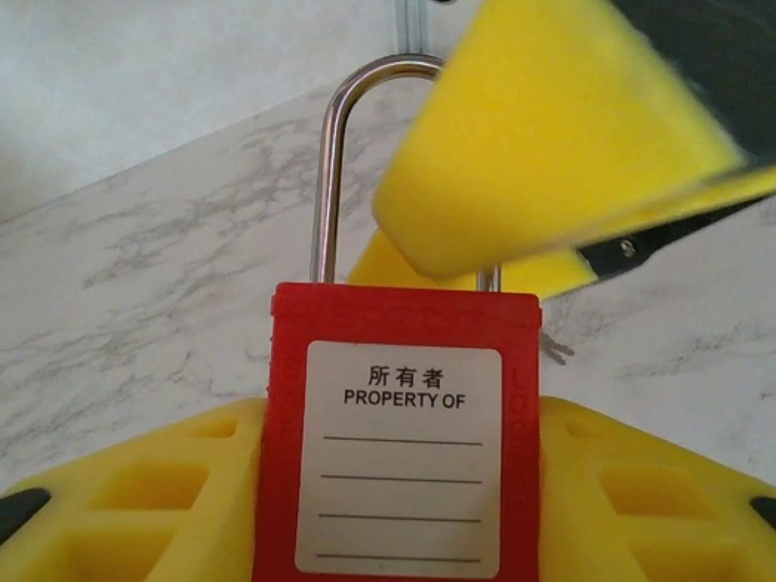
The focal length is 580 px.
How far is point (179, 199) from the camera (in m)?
0.58
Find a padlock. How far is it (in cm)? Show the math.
Pixel: (399, 495)
Opposite edges: (273, 332), (538, 334)
Size in pixels = √((538 − 273)² + (334 − 332)²) = 265 px
Physical size ≈ 3.7 cm
Distance from the camera = focal length × physical size / size in pixels = 580 × 3.7 / 265 = 8.1 cm
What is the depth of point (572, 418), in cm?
8.3
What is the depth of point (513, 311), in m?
0.08
